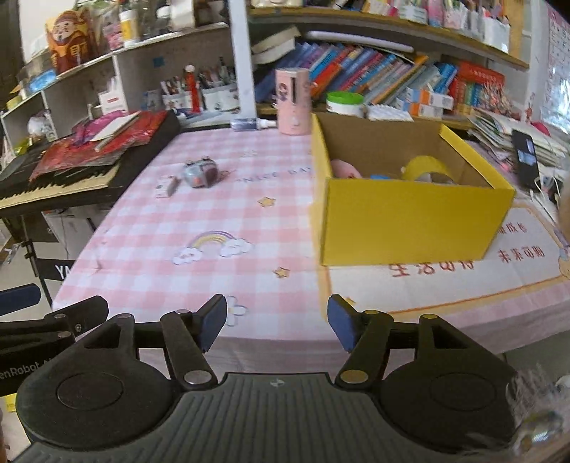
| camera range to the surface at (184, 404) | 5 centimeters |
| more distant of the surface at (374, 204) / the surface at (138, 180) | the surface at (138, 180) |
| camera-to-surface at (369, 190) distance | 23 centimeters |
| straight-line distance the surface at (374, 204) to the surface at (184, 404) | 24 centimeters |
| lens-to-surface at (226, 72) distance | 76 centimeters |
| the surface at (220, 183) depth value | 46 centimeters |
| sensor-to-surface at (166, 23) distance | 56 centimeters |
